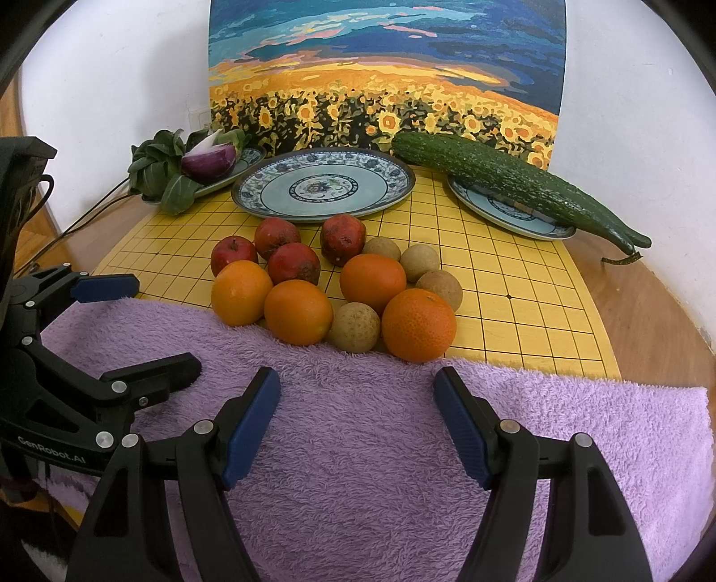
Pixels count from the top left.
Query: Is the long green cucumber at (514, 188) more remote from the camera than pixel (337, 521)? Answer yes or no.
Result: Yes.
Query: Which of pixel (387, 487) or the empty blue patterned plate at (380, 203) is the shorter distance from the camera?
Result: Pixel (387, 487).
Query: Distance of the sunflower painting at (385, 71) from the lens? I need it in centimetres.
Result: 24.5 cm.
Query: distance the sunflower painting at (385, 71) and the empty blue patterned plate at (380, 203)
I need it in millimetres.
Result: 199 mm.
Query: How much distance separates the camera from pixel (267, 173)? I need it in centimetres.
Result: 27.0 cm.
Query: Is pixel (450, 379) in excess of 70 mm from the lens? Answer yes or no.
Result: Yes.
